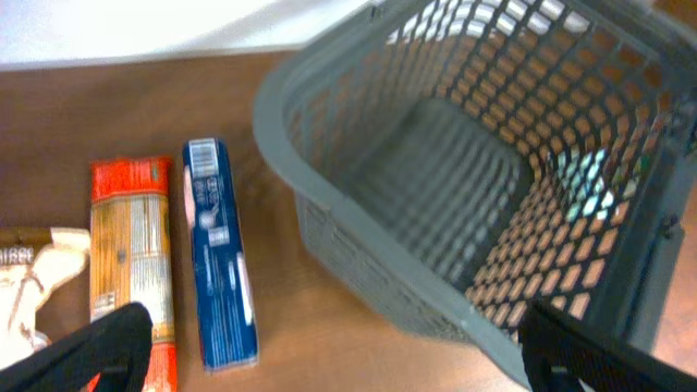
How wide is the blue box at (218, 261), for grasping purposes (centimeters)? 5.4
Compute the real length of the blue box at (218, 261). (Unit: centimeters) 26.9
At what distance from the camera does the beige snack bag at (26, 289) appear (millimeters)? 383
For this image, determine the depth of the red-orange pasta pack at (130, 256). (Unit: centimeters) 41.2
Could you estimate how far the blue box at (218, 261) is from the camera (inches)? 15.3
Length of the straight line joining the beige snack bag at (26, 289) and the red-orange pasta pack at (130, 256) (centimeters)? 10.4
